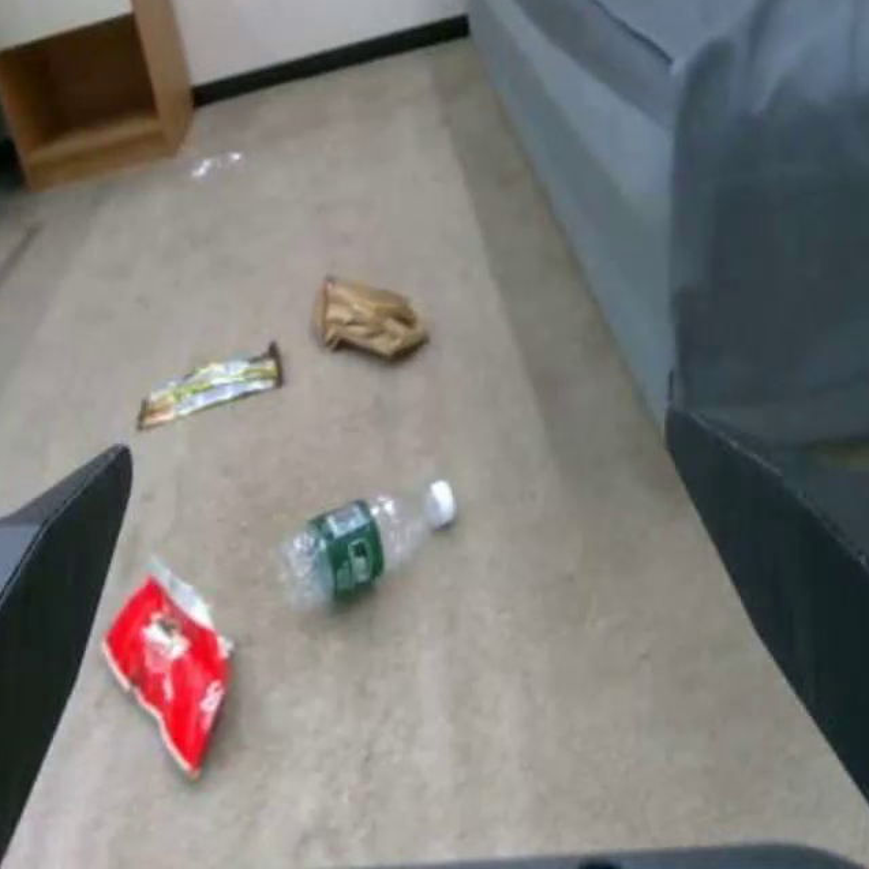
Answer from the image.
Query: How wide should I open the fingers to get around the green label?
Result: about 0.050 m
